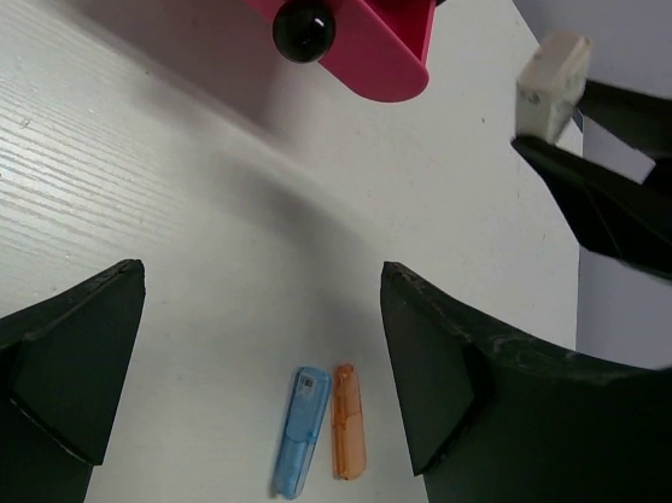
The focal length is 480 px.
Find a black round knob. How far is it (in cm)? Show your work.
Location: (303, 25)
Endpoints: (273, 29), (334, 29)
Apparent size = 334 − 273 = 61 px
True size ≈ 2.9 cm
Distance from the camera = focal length × true size ÷ apparent size = 480 × 2.9 ÷ 61 = 22.8 cm
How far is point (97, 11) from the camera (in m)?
0.25
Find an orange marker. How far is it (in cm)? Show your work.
Location: (346, 411)
Endpoints: (344, 364), (351, 479)
Apparent size = √((351 − 344)² + (479 − 364)²) = 115 px
True size ≈ 8.5 cm
Distance from the camera = focal length × true size ÷ apparent size = 480 × 8.5 ÷ 115 = 35.5 cm
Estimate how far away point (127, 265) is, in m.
0.14
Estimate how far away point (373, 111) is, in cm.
42.0
